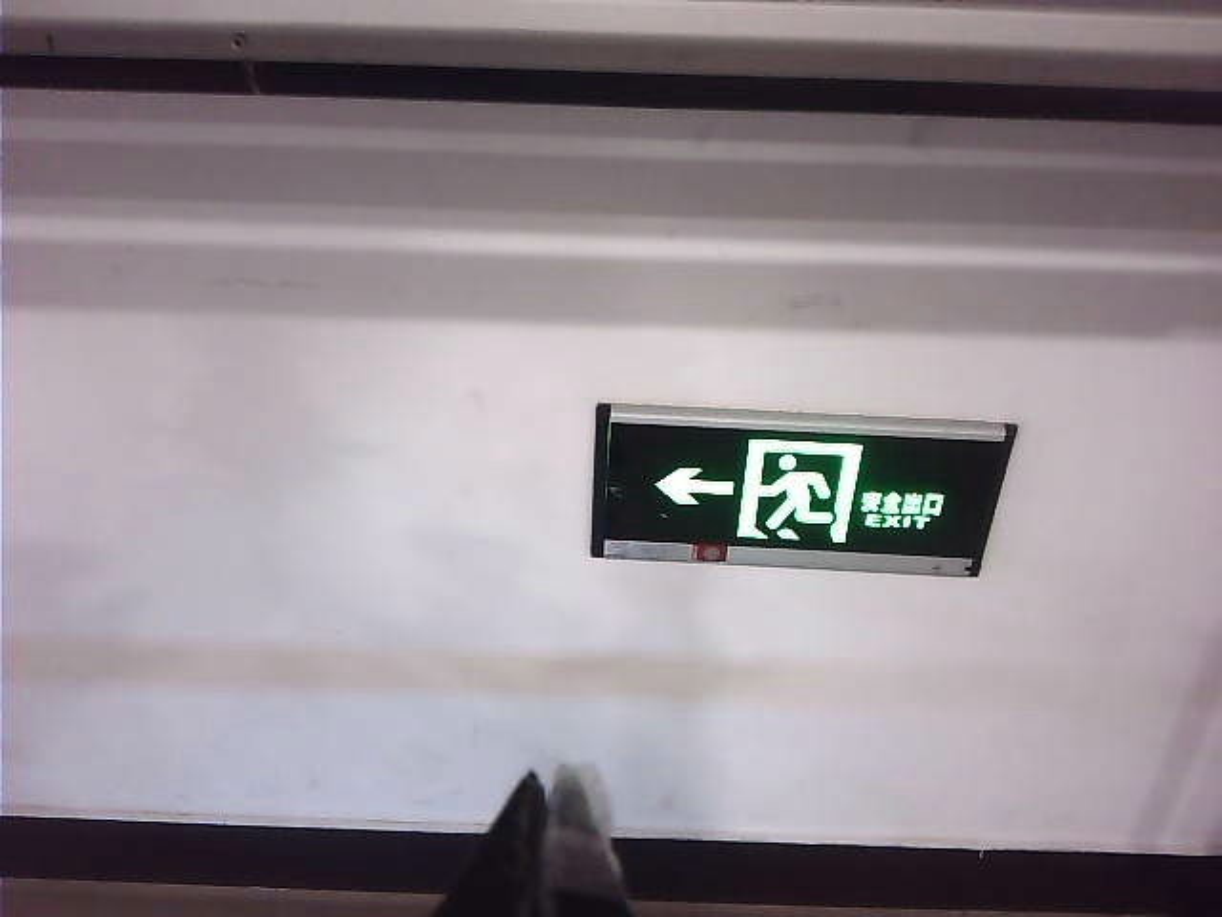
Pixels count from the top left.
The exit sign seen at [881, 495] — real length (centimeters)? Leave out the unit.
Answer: 39.0
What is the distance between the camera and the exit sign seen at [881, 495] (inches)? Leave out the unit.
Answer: 33.1
